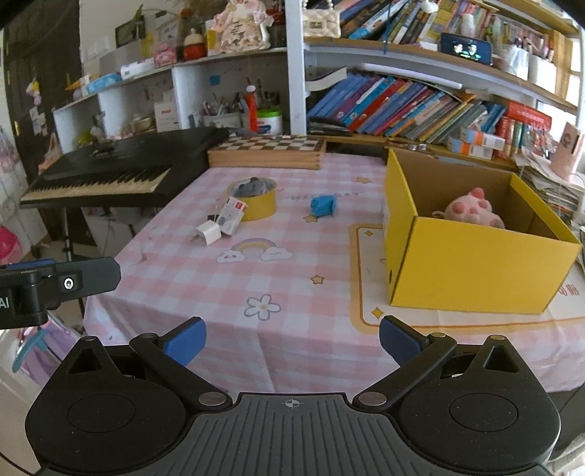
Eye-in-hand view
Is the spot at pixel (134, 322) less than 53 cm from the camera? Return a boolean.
true
